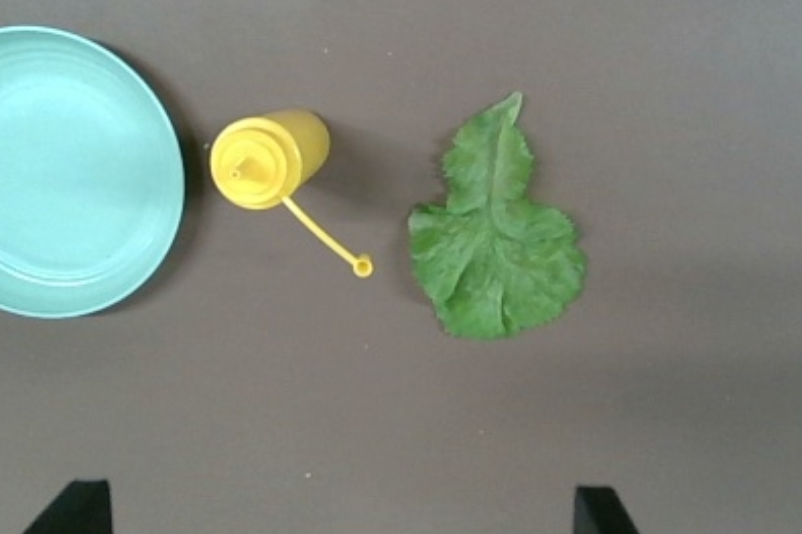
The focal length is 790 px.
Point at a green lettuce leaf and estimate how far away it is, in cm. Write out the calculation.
Pixel: (500, 264)
Endpoints: (452, 147), (526, 327)
Size in pixels = sqrt((526 - 452)^2 + (327 - 147)^2) = 195 px
Physical size ≈ 13.9 cm
Distance from the camera = focal length * physical size / size in pixels = 790 * 13.9 / 195 = 56.3 cm
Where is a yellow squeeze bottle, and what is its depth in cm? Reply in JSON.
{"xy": [264, 157], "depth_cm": 39.3}
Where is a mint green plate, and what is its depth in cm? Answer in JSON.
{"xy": [39, 181], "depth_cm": 54.7}
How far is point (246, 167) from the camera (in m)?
0.394
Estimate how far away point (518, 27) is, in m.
0.524
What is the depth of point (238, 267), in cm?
56.1
